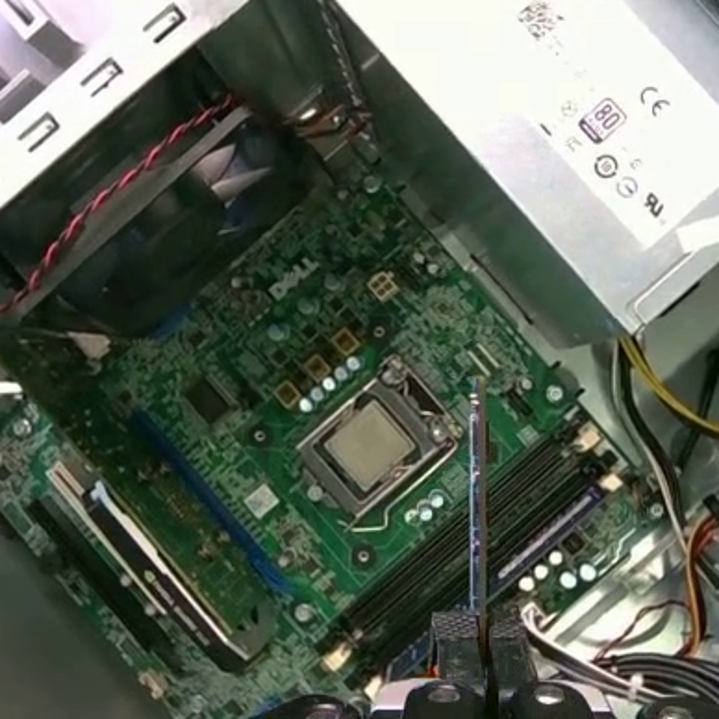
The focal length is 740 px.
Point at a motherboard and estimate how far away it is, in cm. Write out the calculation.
Position in the image: (239, 482)
Opposite edges: (55, 573), (536, 356)
Span in pixels = sqrt((536 - 55)^2 + (573 - 356)^2) = 528 px
Physical span: about 25.1 cm
Distance from the camera = focal length * physical span / span in pixels = 740 * 25.1 / 528 = 35.2 cm
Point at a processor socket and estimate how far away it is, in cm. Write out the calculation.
Position in the image: (378, 445)
Opposite edges: (328, 493), (433, 394)
Span in pixels = sqrt((433 - 328)^2 + (493 - 394)^2) = 144 px
Physical span: about 6.7 cm
Distance from the camera = focal length * physical span / span in pixels = 740 * 6.7 / 144 = 34.4 cm
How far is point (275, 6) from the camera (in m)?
0.212
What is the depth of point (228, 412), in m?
0.348
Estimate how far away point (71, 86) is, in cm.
19.5
